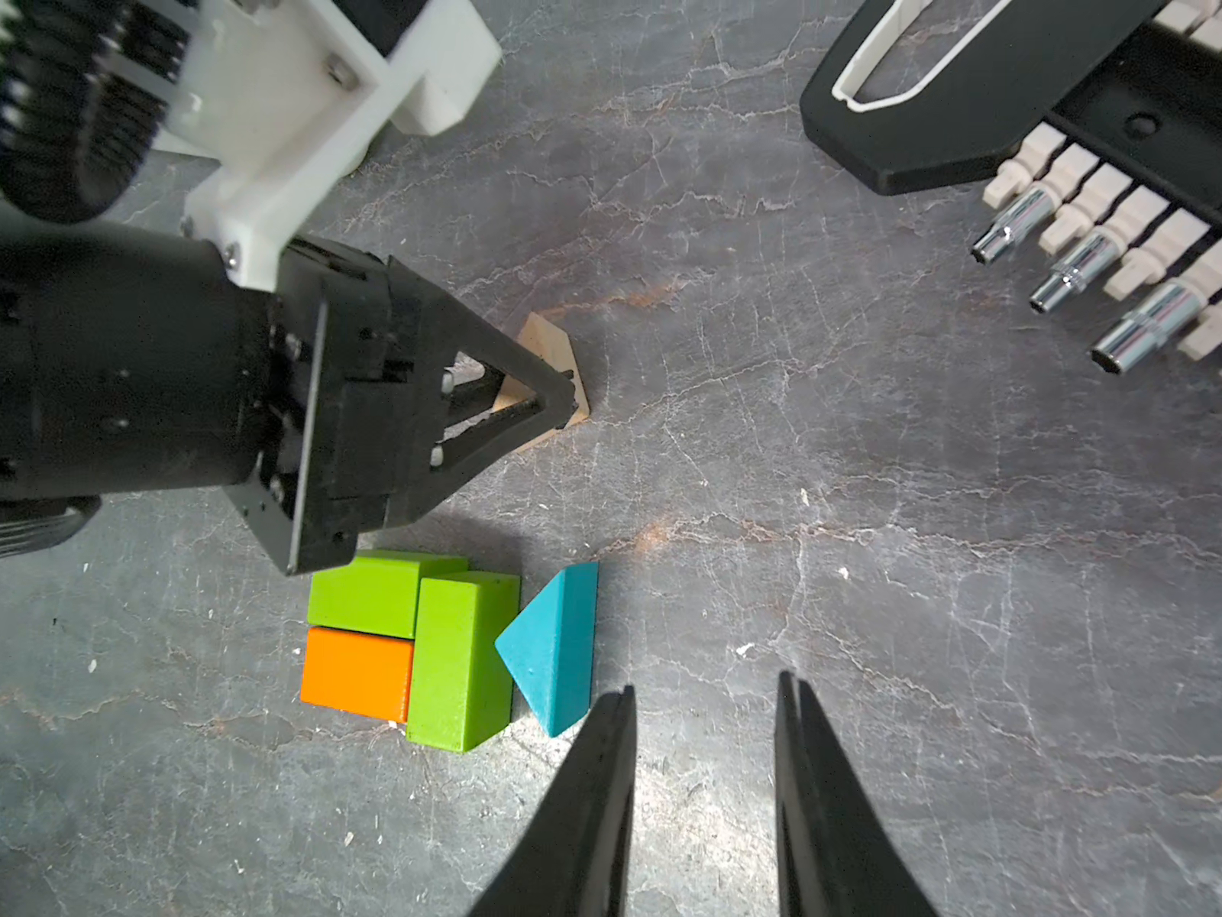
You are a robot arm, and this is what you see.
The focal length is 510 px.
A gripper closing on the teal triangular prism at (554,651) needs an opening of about 39mm.
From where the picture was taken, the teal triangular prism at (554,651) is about 197mm away.
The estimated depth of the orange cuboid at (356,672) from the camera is 223mm.
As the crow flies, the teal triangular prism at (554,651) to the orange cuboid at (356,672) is 98mm.
